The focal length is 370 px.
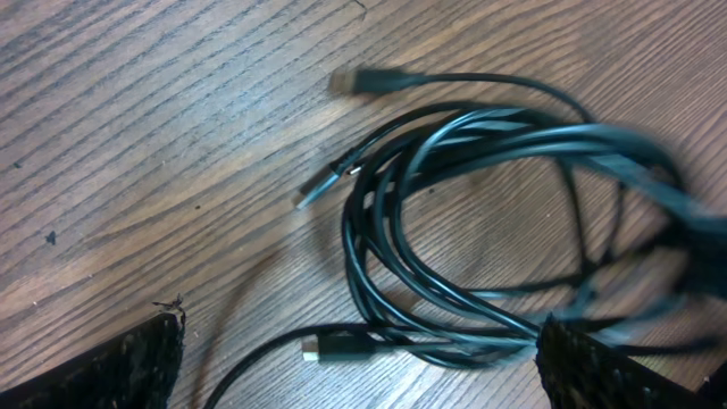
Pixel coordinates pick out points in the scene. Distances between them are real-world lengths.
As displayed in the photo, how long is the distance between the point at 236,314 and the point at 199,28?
0.145 meters

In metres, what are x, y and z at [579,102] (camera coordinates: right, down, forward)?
(0.149, -0.071, 0.255)

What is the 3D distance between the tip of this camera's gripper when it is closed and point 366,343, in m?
0.129

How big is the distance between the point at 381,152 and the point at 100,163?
0.137 meters

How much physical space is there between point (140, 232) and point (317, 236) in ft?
0.285

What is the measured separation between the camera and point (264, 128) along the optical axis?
0.191m

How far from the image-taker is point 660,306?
296mm

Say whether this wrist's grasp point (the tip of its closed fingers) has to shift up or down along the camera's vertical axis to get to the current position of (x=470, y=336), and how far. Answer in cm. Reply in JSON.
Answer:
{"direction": "down", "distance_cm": 4.5}

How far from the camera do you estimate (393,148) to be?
0.686 feet

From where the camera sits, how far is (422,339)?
0.225 m

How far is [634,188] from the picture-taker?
27.7cm

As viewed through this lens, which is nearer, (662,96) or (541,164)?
(541,164)

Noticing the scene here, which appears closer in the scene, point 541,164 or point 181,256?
point 181,256

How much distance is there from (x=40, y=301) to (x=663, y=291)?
1.352 feet

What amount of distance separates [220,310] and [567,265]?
0.231 metres

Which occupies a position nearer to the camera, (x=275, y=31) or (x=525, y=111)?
(x=275, y=31)

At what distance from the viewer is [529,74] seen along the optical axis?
24.0 centimetres

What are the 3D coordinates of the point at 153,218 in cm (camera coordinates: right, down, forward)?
(-10.2, 0.7, 17.9)

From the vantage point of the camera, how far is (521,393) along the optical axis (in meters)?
0.258

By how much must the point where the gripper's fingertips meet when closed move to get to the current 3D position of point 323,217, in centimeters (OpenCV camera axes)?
(-2.2, -2.7, 10.9)

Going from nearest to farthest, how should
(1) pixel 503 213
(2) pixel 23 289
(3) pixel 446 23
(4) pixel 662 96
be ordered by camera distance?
(2) pixel 23 289
(3) pixel 446 23
(1) pixel 503 213
(4) pixel 662 96

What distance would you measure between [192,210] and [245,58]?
0.081m

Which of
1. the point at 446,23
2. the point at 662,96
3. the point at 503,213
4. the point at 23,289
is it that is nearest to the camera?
the point at 23,289

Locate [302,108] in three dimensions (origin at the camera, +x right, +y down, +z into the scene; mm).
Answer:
(-33, -51, 197)

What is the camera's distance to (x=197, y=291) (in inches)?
7.36

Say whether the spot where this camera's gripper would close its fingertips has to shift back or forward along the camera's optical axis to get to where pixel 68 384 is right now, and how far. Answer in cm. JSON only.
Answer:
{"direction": "back", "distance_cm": 3.5}

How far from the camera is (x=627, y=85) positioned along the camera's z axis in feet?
0.877
